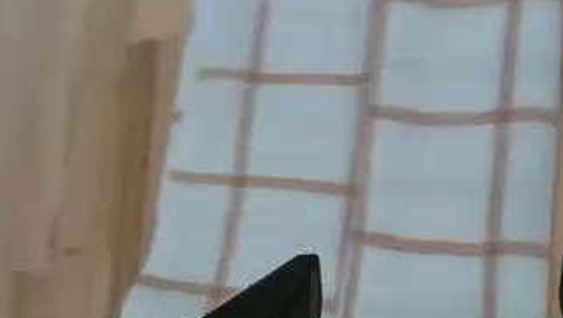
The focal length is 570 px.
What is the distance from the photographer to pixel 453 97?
0.27 metres

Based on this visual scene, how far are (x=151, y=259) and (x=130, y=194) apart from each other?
0.131 ft

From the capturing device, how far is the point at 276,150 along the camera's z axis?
0.994ft

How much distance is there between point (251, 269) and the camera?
0.963 ft

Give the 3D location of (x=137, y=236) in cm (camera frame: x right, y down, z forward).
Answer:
(-7.6, 4.3, 32.9)

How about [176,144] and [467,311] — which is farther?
[176,144]

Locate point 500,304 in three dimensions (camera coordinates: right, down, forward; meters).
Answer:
(0.097, 0.065, 0.236)

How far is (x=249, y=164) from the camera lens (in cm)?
30.8

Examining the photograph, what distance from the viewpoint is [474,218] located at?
0.820ft

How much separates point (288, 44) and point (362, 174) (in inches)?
3.33

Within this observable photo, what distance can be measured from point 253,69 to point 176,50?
0.174 ft

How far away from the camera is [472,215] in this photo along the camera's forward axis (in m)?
0.25

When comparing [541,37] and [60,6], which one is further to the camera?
[60,6]

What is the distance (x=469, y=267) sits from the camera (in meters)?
0.25

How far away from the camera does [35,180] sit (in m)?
0.37

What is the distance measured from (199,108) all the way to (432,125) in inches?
5.18

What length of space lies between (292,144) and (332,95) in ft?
0.11

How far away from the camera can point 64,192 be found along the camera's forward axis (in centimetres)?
35.7

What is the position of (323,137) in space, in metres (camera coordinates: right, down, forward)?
(0.022, -0.011, 0.293)

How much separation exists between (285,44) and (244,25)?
0.094 feet
